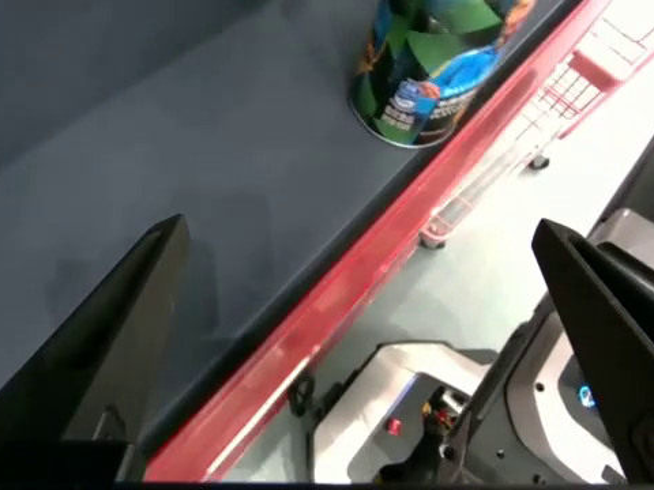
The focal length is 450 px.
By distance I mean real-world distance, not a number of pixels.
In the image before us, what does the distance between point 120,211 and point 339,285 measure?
11.0 cm

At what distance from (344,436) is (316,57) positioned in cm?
82.1

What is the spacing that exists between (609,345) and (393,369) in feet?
3.072

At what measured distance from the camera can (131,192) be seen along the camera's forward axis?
0.217 m

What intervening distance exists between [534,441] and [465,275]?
35.72 inches

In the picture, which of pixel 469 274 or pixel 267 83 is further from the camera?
pixel 469 274

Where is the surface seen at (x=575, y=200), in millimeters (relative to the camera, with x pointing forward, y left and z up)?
(1413, -792, 140)

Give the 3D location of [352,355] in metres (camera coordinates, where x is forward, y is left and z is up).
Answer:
(1.072, -0.063, -0.269)

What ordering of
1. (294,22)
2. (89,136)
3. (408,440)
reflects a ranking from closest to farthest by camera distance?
(89,136)
(294,22)
(408,440)

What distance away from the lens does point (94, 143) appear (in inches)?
8.85

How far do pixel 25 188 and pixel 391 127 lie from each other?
0.602ft

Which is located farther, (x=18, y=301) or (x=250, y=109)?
(x=250, y=109)

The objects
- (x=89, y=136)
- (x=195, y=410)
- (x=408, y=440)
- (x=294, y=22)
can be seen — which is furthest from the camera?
(x=408, y=440)

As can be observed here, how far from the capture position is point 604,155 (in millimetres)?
1502

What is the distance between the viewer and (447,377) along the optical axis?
3.318 ft

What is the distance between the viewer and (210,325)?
0.196 meters

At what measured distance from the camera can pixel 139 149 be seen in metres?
0.227

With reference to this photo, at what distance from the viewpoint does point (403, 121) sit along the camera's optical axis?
0.240 metres

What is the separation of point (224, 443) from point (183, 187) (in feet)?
0.395

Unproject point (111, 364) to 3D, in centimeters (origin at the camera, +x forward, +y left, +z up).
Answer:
(8.3, 4.0, -2.2)

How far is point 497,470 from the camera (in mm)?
336

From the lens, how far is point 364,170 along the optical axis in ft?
0.794
